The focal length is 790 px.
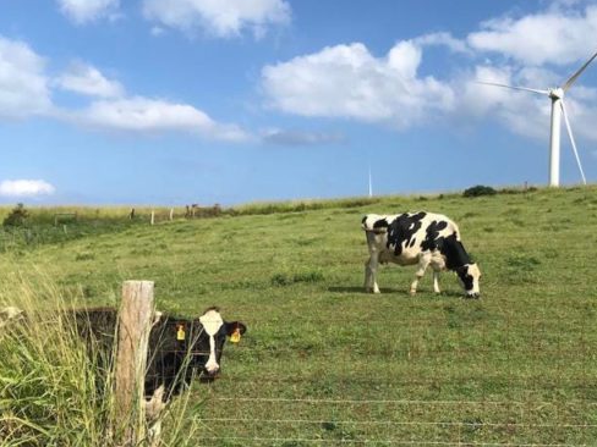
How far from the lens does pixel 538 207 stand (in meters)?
35.6

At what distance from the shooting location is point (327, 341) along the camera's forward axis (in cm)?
1310

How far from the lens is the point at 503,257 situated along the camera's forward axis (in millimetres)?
22162

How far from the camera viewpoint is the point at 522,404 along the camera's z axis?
29.8 feet

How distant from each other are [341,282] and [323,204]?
3312 cm

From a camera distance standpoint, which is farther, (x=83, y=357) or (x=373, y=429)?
(x=373, y=429)

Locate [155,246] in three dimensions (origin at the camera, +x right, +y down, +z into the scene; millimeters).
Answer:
(-5947, 958, 33434)

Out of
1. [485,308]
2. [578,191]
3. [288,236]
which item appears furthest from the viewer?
[578,191]

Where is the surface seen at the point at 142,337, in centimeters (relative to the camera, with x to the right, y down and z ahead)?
(-129, 95, 664)

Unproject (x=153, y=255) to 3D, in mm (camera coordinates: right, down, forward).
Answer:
(-5510, 1246, 30457)

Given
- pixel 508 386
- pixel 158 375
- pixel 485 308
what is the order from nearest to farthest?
pixel 158 375 < pixel 508 386 < pixel 485 308

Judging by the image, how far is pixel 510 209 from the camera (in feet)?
117

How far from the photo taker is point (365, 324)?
47.0 feet

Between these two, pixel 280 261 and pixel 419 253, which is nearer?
pixel 419 253

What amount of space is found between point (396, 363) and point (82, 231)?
3766 cm

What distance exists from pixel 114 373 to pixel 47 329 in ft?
2.61

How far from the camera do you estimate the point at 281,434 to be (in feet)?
28.3

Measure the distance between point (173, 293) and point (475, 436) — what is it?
12.4 m

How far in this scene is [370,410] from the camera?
9249 millimetres

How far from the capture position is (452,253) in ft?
62.6

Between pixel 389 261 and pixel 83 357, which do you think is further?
pixel 389 261

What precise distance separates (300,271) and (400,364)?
986cm

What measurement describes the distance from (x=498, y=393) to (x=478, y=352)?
2.12m
